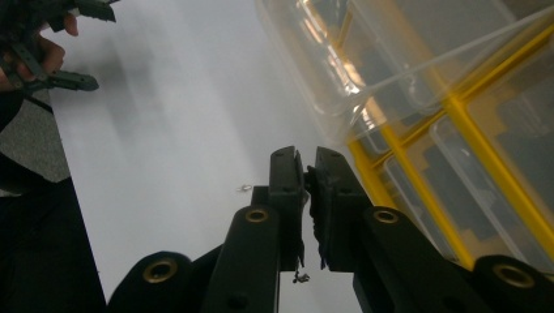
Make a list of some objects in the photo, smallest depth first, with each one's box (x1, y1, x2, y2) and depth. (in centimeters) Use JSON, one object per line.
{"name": "clear plastic container", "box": [466, 38, 554, 227], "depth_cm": 15.1}
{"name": "clear plastic container", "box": [430, 117, 554, 273], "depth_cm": 18.9}
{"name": "clear plastic container", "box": [383, 156, 457, 262], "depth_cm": 28.3}

